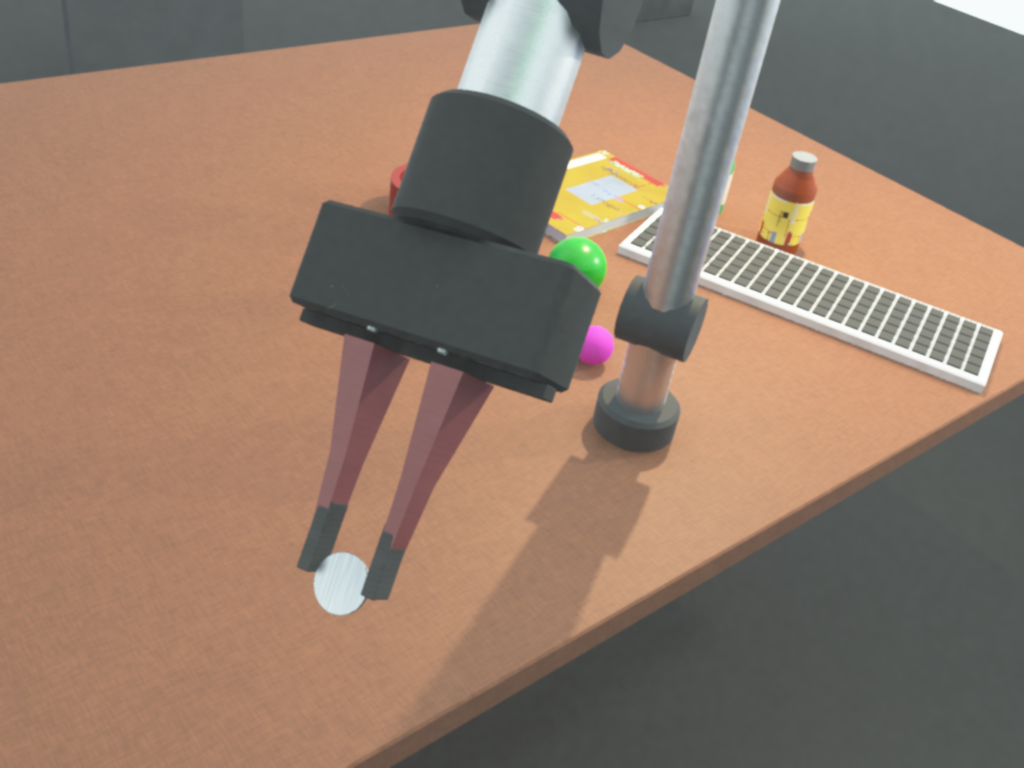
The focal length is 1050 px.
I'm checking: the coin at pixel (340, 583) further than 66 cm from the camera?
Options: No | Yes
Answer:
No
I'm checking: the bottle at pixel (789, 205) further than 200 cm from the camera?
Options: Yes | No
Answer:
No
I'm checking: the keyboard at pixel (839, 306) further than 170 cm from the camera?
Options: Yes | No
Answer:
No
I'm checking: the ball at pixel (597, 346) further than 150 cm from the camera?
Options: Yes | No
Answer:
No
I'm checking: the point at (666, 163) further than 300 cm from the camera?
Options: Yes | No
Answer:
No
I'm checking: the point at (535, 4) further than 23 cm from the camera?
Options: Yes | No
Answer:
Yes
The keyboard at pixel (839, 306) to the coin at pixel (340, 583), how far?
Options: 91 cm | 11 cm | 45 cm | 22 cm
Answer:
91 cm
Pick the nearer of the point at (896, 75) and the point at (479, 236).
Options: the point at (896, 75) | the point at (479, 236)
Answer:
the point at (479, 236)
